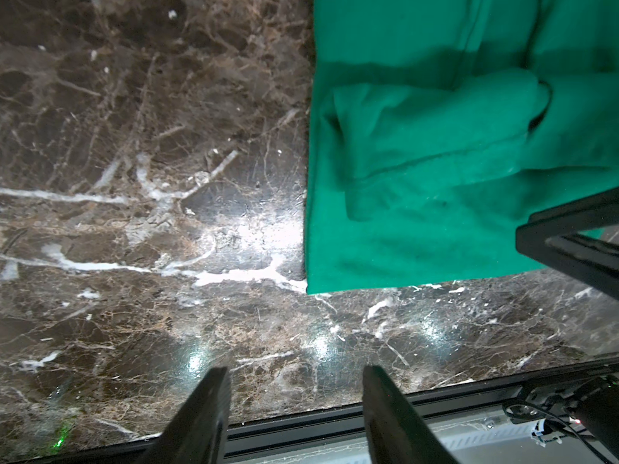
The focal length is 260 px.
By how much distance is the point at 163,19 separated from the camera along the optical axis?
114mm

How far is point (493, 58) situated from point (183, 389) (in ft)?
1.006

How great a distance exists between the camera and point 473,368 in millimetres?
291

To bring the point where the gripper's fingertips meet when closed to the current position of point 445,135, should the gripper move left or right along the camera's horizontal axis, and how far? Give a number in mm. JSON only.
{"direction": "right", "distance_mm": 71}

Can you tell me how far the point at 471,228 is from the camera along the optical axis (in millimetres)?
191

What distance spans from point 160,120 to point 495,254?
0.244 m

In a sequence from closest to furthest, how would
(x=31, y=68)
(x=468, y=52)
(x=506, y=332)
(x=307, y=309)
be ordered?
1. (x=31, y=68)
2. (x=468, y=52)
3. (x=307, y=309)
4. (x=506, y=332)

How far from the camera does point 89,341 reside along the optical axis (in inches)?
6.92

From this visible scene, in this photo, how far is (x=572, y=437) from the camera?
42.0 cm

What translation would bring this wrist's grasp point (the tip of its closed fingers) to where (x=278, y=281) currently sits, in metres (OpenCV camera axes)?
(-0.018, -0.017, 0.093)

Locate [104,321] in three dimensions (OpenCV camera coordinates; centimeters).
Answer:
(-14.2, 5.8, 17.1)

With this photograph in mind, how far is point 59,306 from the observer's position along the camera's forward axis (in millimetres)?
160

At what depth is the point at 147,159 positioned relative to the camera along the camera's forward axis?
0.446ft

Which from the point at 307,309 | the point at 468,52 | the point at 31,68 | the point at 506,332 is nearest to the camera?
the point at 31,68

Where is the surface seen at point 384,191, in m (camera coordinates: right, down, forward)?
(0.039, -0.020, 0.140)

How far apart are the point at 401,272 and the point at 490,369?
0.658ft

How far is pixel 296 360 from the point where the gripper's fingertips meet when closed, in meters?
0.144

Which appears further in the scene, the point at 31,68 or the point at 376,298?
the point at 376,298

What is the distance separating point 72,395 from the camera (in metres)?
0.193

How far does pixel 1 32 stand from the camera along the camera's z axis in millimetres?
103

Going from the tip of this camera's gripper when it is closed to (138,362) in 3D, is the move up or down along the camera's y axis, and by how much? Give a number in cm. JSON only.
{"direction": "down", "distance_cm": 4.4}

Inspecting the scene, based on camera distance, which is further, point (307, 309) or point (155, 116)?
point (307, 309)

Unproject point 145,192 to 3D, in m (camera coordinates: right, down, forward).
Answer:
(-0.094, -0.021, 0.143)

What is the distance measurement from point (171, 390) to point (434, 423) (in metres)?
0.298

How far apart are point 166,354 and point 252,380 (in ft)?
0.253

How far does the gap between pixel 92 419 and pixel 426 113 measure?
32.2 cm
